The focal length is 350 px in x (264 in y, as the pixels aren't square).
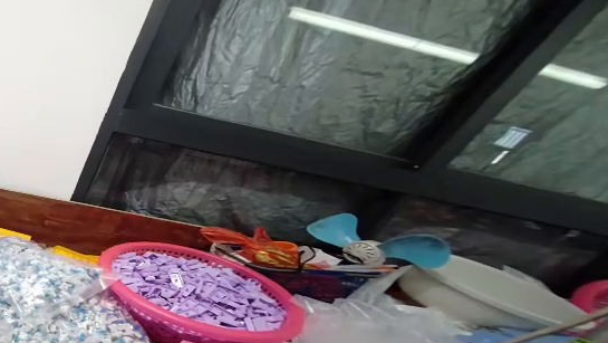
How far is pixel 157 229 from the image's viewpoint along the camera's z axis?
887 millimetres

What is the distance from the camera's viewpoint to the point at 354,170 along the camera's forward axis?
118.3 cm

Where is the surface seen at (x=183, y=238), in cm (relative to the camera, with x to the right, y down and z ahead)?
(-21.5, 19.8, 94.5)

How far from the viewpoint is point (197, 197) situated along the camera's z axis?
1.041m

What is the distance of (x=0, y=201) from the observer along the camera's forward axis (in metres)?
0.637

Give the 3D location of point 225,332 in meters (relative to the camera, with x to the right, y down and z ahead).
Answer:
(-0.065, 0.303, 0.557)

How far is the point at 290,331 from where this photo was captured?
0.643 metres

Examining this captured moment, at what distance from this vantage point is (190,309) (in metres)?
0.592

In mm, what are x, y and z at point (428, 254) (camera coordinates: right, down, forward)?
(235, 233, 1057)

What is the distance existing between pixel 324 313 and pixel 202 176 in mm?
558

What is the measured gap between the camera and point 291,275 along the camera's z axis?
2.860 ft

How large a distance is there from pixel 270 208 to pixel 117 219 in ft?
1.529

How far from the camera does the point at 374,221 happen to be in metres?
1.312

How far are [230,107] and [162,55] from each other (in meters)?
0.250

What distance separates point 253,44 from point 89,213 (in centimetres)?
58.8

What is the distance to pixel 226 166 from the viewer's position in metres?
1.053

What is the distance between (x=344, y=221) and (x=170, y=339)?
0.678 m
